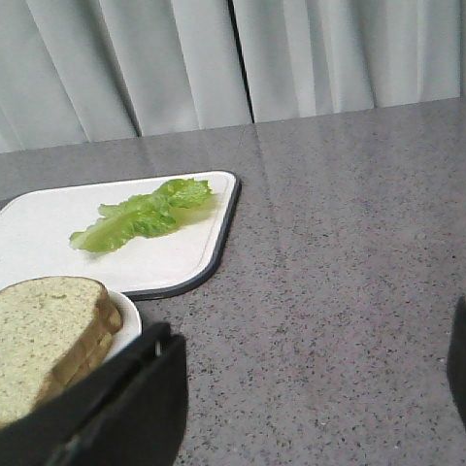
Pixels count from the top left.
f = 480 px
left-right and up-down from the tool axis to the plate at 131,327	5.5 inches to the left; 5.5 inches down
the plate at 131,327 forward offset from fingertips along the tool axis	8.9 inches
